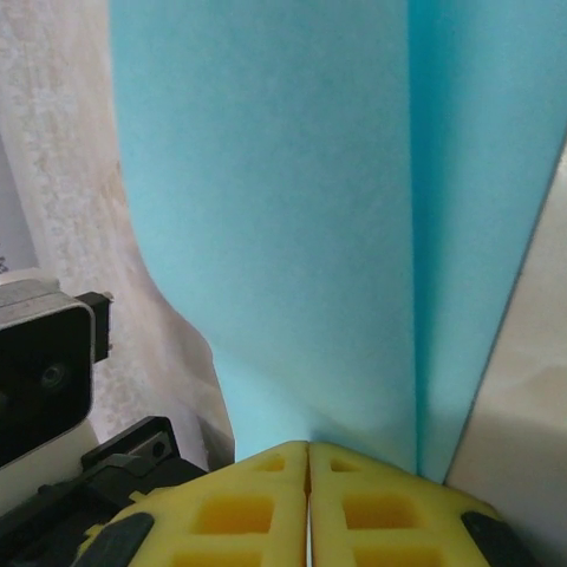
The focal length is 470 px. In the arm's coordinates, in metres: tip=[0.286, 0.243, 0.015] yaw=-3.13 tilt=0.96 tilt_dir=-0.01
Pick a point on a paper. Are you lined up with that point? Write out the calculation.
Paper: at (286, 177)
Where the gripper would land if lowered straight down: (335, 451)
Error right in the picture: about -0.001 m
Error up in the picture: about 0.057 m
Picture right, in the arm's axes = (cos(yaw), sin(yaw)) = (cos(-3.13), sin(-3.13)) = (-1.000, -0.012)
Picture up, in the arm's axes = (-sin(yaw), cos(yaw)) = (0.012, -1.000)
Move = error right * picture right + error up * picture up = -0.001 * (-1.000, -0.012) + 0.057 * (0.012, -1.000) = (0.002, -0.057) m
New position = tip + move = (0.286, 0.243) + (0.002, -0.057) = (0.288, 0.186) m
Distance to move = sqrt(0.002^2 + (-0.057)^2) = 0.057 m
Lined up (within 0.02 m)? 0.057 >= 0.02, so no
